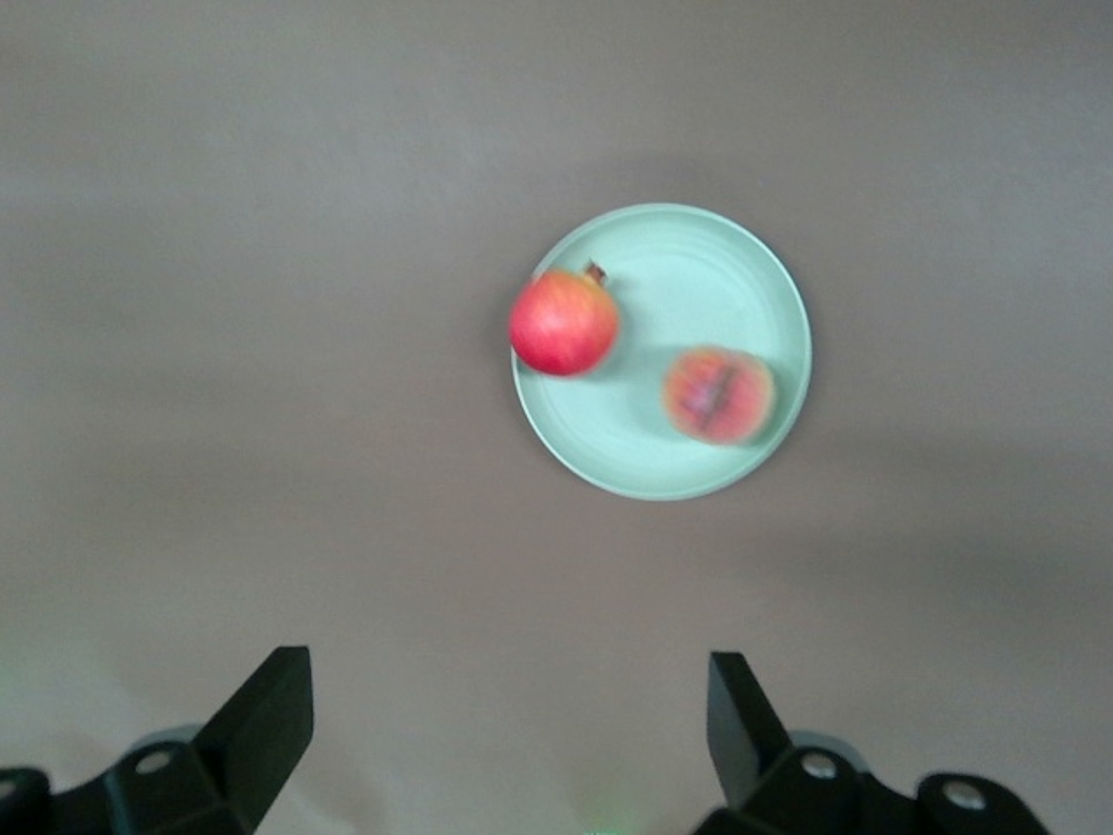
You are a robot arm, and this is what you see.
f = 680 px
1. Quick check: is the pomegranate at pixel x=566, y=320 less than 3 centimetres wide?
no
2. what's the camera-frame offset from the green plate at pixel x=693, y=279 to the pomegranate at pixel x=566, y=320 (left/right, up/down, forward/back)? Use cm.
9.8 left, 3.8 down, 3.9 back
